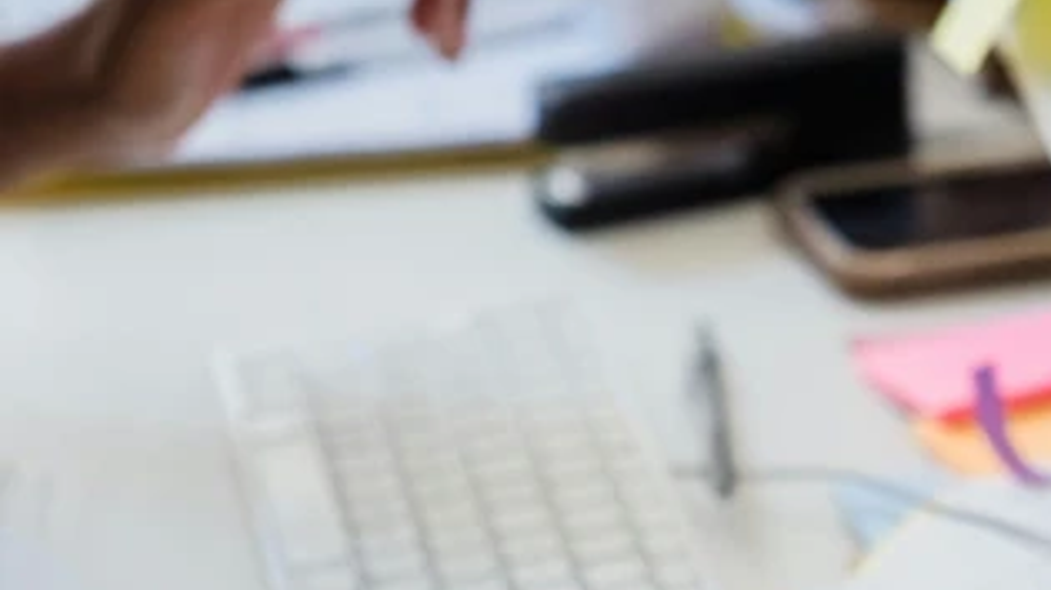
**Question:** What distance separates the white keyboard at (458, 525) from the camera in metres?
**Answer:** 1.28 m.

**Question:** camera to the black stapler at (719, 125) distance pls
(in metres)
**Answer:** 1.54 m.

